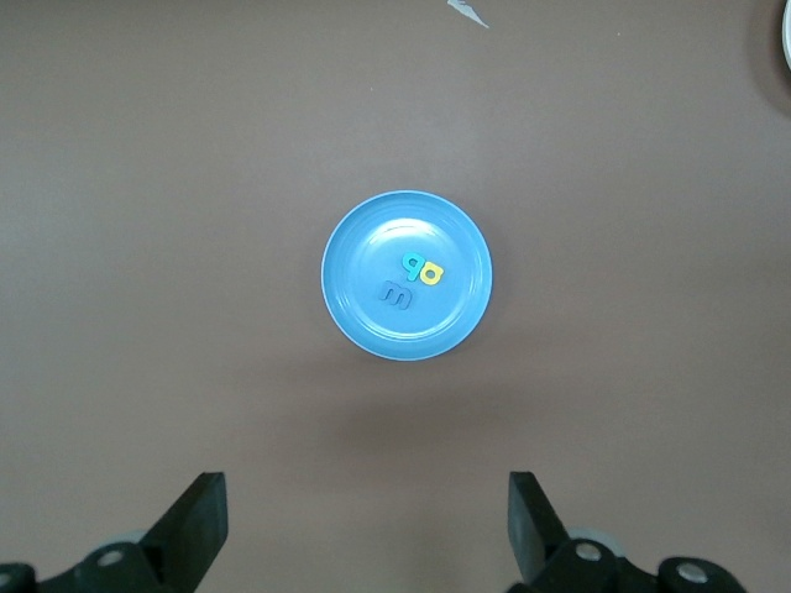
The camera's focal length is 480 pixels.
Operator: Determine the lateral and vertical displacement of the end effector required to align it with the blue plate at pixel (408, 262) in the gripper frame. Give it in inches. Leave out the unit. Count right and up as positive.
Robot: [0.8, 2.9]
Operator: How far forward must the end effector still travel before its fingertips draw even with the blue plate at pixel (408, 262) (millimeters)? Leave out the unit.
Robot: 411
